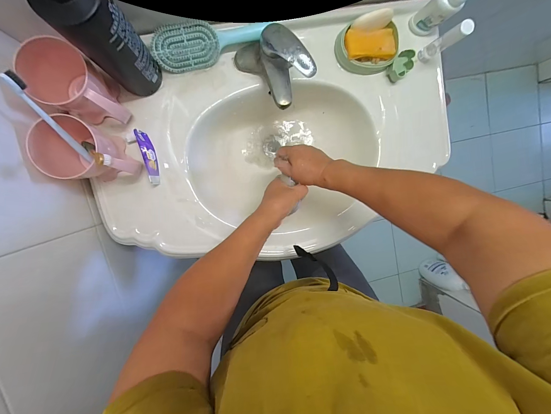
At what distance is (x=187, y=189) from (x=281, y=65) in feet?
0.956

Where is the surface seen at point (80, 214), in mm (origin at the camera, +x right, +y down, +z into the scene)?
(-352, 14, 451)

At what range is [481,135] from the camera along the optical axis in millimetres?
1437

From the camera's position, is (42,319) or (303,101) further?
(303,101)

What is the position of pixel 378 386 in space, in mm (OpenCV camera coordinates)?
(71, 123, 171)

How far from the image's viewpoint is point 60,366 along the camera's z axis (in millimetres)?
352

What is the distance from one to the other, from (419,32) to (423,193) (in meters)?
0.465

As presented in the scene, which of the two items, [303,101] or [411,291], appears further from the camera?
[411,291]

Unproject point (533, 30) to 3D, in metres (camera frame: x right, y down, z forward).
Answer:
(1.379, -0.943, 1.334)

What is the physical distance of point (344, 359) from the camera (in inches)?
7.64

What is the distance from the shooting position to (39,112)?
1.124 feet

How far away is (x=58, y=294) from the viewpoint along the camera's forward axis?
0.368 meters

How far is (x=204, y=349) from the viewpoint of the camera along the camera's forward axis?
25.9 centimetres

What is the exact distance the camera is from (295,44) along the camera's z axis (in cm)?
40.2

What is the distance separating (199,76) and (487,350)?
1.836 ft

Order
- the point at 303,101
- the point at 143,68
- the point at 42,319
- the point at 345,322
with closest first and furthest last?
1. the point at 345,322
2. the point at 42,319
3. the point at 143,68
4. the point at 303,101

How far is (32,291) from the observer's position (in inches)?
13.10

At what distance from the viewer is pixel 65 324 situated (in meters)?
0.371

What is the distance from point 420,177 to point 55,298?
1.717 ft

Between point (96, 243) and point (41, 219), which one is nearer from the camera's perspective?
point (41, 219)

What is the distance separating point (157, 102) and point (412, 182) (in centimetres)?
45.4

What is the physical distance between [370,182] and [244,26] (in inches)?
14.37

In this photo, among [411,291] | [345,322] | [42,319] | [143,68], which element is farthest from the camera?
[411,291]
